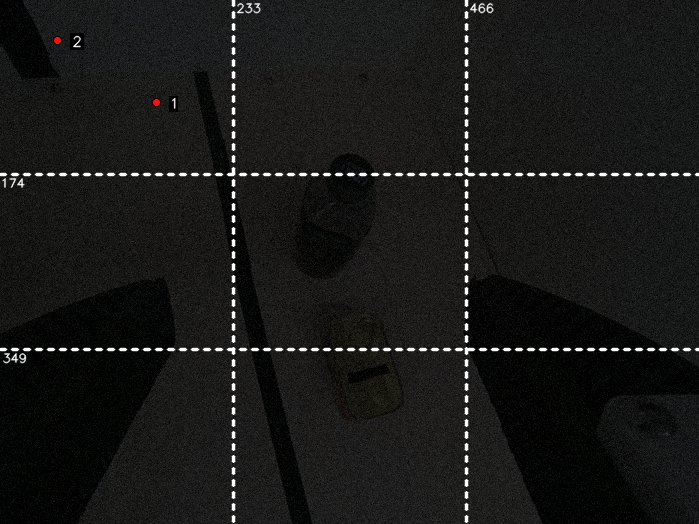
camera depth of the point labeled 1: 53cm.
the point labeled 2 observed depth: 48cm.
